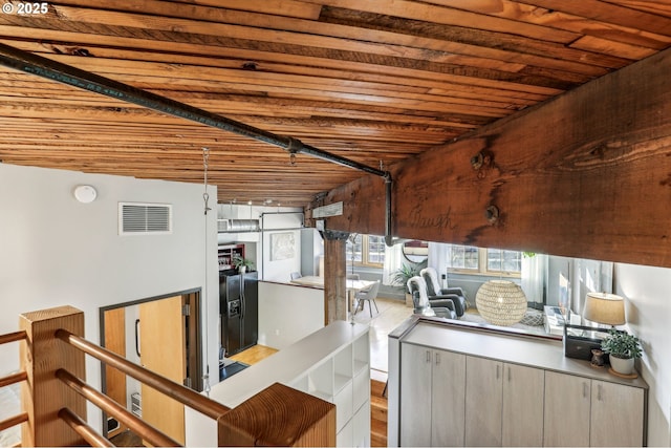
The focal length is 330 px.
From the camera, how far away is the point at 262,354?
21.6 feet

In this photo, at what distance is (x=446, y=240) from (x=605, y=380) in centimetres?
249

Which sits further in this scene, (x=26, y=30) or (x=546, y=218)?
(x=546, y=218)

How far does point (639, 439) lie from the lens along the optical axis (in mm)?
2625

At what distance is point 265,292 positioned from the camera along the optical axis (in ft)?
22.8

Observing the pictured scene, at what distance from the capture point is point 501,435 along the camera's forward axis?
3146mm

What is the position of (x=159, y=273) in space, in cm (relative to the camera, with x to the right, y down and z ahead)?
(-164, 46, 306)

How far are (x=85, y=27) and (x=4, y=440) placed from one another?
285 centimetres

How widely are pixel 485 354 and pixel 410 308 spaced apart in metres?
5.72

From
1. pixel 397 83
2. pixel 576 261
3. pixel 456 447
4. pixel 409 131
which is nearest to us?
pixel 397 83

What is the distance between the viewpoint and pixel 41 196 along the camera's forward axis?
2.40 m

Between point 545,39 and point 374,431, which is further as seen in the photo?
point 374,431

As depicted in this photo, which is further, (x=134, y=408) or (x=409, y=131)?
(x=134, y=408)

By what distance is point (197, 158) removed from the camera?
2.07m

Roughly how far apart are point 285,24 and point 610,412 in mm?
3708

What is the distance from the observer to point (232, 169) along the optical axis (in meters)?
2.41

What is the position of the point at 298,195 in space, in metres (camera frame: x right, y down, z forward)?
(-0.46, -0.35, 4.02)

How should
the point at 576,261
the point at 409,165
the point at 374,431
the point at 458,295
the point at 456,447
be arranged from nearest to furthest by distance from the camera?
the point at 409,165, the point at 456,447, the point at 374,431, the point at 576,261, the point at 458,295

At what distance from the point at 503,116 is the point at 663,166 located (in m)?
0.52

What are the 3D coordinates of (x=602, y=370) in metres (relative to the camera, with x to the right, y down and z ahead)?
(2.32, 1.28, 2.84)

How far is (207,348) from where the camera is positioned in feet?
11.4

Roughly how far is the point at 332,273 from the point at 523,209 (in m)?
3.25

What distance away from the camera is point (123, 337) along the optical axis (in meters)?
4.18
